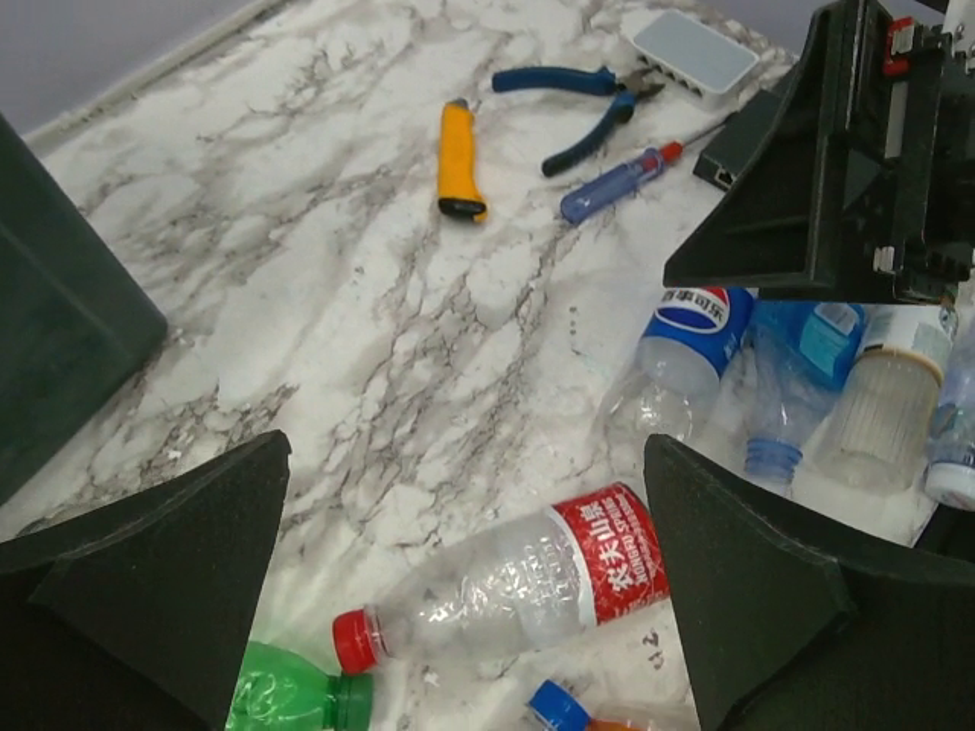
**Question:** Is the green bottle seen at (282, 693) to the gripper's left or to its right?
**Answer:** left

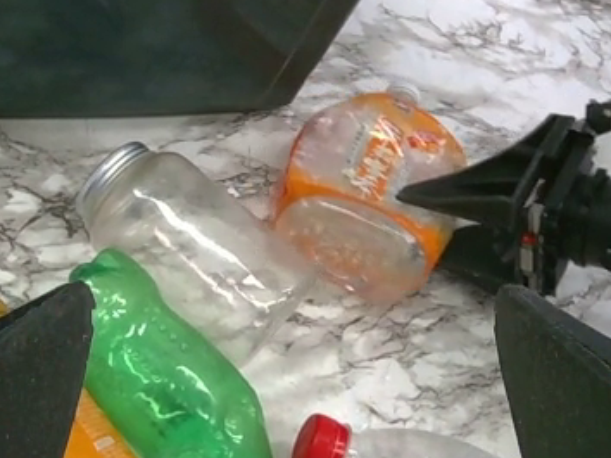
**Question:** Is the green bottle seen at (185, 410) to the gripper's left or to its right?
**Answer:** left

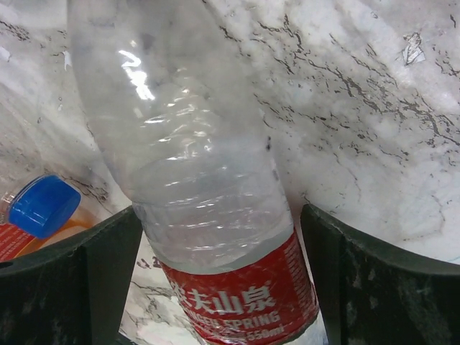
**Question:** Is the bottle seen at (175, 118) to the gripper's left or to its right?
**Answer:** left

